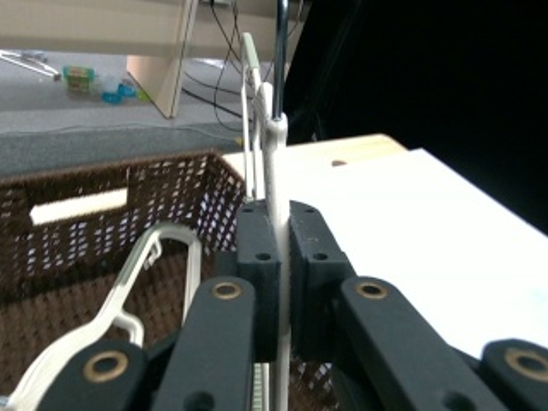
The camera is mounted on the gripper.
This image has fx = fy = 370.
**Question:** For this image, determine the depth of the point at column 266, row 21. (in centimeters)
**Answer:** 187.3 centimeters.

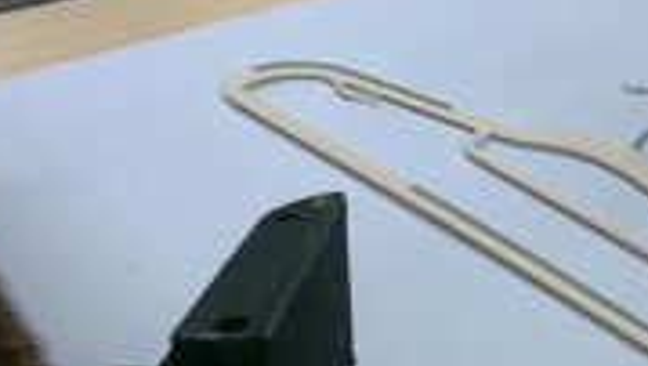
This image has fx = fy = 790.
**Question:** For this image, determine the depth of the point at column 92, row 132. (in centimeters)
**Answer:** 44.3 centimeters.

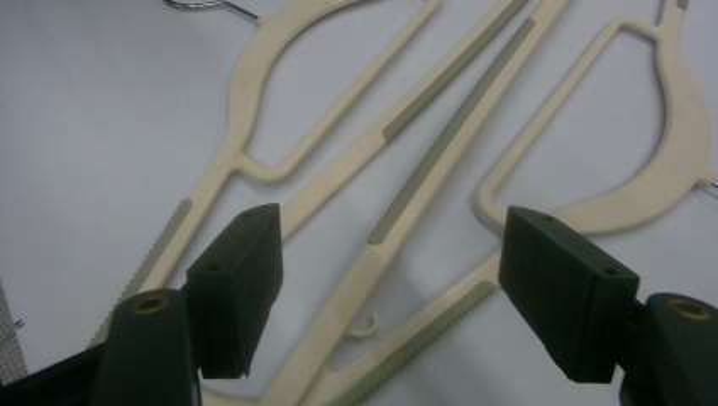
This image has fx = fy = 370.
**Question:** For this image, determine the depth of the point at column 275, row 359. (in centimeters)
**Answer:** 13.2 centimeters.

